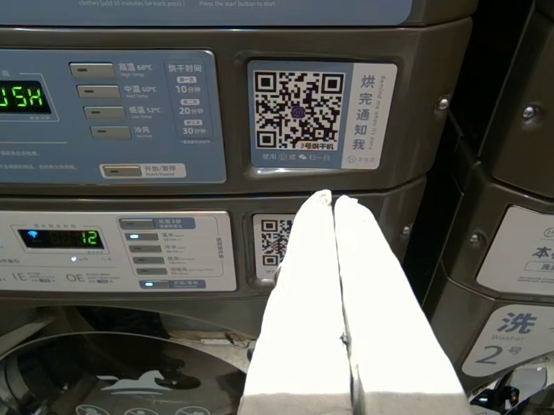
<question>Can you tell whether the QR code sticker at (299, 96) is broader than 5in? Return a boolean.</question>
<answer>False</answer>
